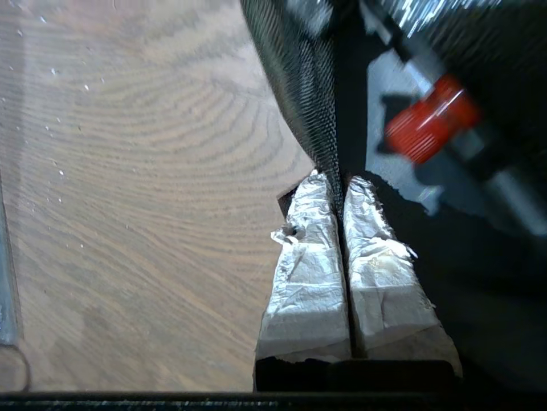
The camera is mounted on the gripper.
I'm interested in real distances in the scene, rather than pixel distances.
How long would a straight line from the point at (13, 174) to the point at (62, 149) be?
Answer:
0.071 m
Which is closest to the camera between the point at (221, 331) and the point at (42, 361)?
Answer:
The point at (221, 331)
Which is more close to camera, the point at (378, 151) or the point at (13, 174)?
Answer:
The point at (378, 151)
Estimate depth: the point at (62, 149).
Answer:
0.355 m
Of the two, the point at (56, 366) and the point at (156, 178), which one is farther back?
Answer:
The point at (56, 366)
